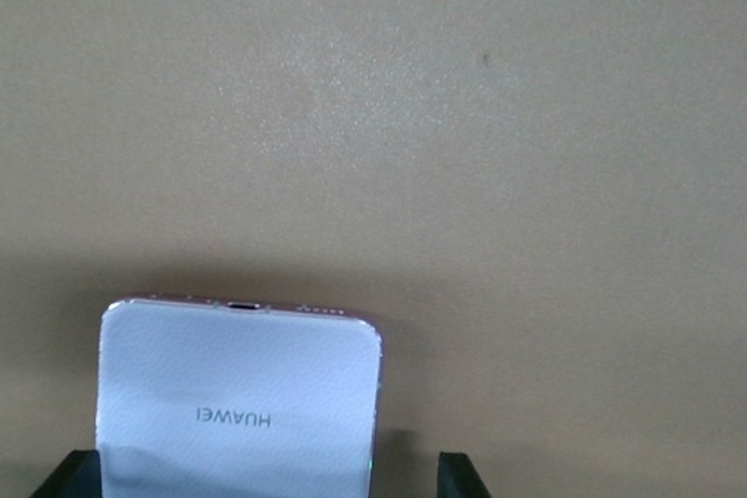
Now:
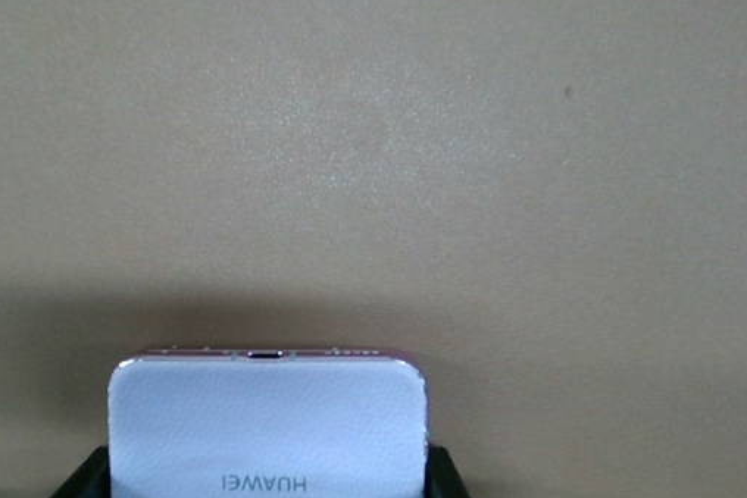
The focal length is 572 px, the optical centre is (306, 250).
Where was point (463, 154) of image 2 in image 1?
[385, 120]
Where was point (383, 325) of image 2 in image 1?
[311, 278]
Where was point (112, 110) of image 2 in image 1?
[58, 85]
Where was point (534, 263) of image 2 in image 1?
[452, 220]
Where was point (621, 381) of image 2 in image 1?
[535, 328]
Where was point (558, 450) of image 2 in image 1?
[475, 391]
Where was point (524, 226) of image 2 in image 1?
[442, 186]
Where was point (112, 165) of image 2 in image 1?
[61, 136]
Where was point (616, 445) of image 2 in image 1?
[530, 387]
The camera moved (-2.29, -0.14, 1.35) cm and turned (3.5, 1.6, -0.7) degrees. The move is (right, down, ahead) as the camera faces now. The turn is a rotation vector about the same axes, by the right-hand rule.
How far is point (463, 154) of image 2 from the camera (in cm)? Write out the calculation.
Match in image 1: (385, 120)
Lens distortion: small
Corrected for the turn = (385, 120) rotated by (-3.5, -1.6, 0.7) degrees = (369, 158)
Disparity in x = 369 - 463 = -94 px
Pixels from centre = 369 - 306 = 63 px
Depth = (focal length · move right - pixels from centre · move ahead) / disparity = (572 · (-2.29) - 63 · 1.35) / (-94) = (-1309.88 - 85.05) / (-94) = -1394.93 / (-94) = 14.8 cm
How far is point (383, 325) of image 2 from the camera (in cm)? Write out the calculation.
Match in image 1: (311, 278)
Lens distortion: small
Corrected for the turn = (311, 278) rotated by (-3.5, -1.6, 0.7) degrees = (294, 313)
Disparity in x = 294 - 383 = -89 px
Pixels from centre = 294 - 306 = -12 px
Depth = (focal length · move right - pixels from centre · move ahead) / disparity = (572 · (-2.29) - (-12) · 1.35) / (-89) = (-1309.88 - (-16.2)) / (-89) = -1293.68 / (-89) = 14.5 cm
